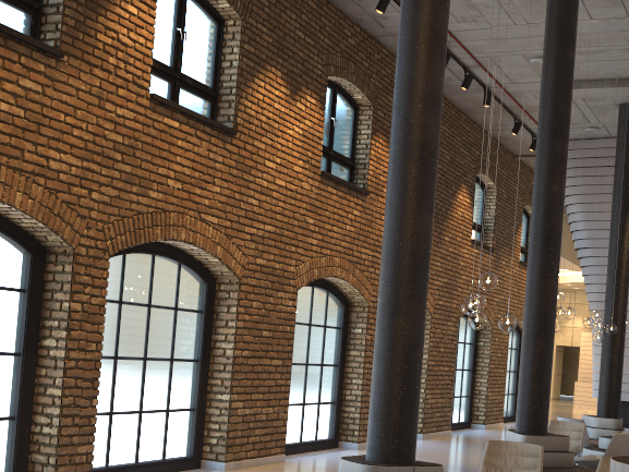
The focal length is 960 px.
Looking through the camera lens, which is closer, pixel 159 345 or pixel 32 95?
pixel 32 95

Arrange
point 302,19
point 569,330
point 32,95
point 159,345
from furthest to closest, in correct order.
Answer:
point 569,330 → point 302,19 → point 159,345 → point 32,95

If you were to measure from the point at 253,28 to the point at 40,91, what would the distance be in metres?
3.66

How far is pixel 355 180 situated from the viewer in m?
14.5

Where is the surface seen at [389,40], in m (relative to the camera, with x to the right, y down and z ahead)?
(1.13, -2.89, 14.61)

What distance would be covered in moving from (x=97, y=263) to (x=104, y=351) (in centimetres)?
113

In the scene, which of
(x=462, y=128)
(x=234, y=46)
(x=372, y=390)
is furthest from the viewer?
(x=462, y=128)

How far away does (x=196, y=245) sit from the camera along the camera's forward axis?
34.3 feet

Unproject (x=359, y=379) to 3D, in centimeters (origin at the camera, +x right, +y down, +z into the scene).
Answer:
(68, 219, 1448)

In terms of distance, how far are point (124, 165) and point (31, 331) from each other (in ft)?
5.96

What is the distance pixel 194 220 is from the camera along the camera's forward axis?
410 inches

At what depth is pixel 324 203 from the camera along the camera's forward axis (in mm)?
13195

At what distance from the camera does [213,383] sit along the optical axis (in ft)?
36.7

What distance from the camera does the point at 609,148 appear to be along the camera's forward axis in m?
19.3

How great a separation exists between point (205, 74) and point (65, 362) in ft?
13.0

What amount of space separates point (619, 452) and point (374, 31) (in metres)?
6.89

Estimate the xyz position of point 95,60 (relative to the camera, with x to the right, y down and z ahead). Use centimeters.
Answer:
(-197, -157, 896)

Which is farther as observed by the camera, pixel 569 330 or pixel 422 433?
pixel 569 330

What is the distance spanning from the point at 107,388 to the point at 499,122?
11.4m

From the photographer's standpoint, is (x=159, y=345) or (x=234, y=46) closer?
(x=159, y=345)

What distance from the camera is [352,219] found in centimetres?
1400

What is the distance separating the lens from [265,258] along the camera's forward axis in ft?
38.6

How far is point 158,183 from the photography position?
9847 mm
